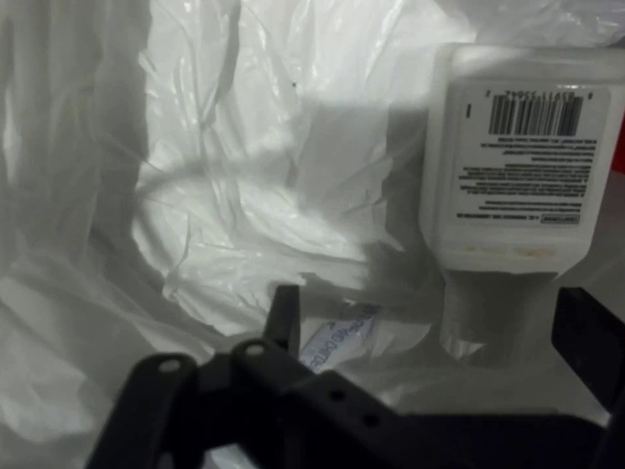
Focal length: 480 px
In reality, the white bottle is 58 mm wide.
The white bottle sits 151 mm from the camera.
